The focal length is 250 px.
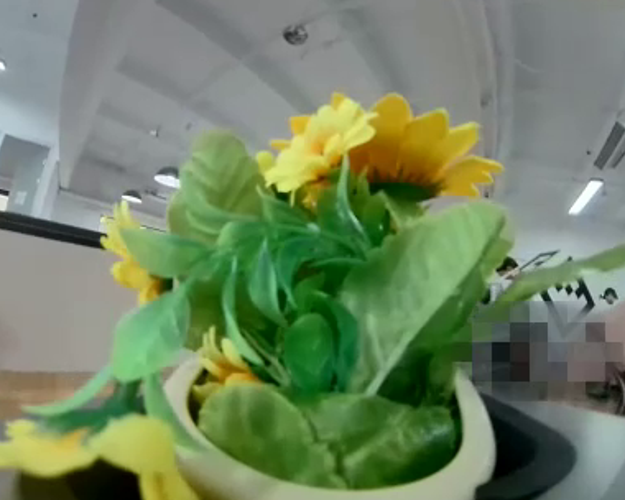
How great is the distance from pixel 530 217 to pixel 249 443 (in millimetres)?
5574

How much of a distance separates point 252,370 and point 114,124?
4.841 metres

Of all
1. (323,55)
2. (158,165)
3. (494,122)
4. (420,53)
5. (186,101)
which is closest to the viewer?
(420,53)

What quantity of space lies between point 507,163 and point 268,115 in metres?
3.726

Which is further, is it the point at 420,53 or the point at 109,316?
the point at 420,53

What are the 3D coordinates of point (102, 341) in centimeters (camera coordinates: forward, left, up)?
(35.7, 39.1, -16.2)

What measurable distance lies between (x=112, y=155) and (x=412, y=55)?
16.631ft

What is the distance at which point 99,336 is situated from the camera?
13.89 inches

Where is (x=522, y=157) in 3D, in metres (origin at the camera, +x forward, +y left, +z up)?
(3.056, -3.204, 1.497)

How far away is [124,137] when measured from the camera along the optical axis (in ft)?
11.317

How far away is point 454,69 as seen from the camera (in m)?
2.084

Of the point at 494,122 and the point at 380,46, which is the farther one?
the point at 494,122

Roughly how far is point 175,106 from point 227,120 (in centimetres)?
78.4

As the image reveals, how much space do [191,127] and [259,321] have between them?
14.165ft

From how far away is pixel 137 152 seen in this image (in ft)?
12.762

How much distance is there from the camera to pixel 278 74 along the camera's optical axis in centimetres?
256.0

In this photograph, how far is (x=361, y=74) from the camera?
7.981 ft

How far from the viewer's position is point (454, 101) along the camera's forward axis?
2.508 meters

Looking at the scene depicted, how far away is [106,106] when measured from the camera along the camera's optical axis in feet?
9.043

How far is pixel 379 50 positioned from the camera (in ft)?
6.837

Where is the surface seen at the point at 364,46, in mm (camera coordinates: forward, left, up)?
(2070, -504, 2014)

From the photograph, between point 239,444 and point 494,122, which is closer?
point 239,444

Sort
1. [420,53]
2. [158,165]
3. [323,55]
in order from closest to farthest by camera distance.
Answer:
[420,53] → [323,55] → [158,165]
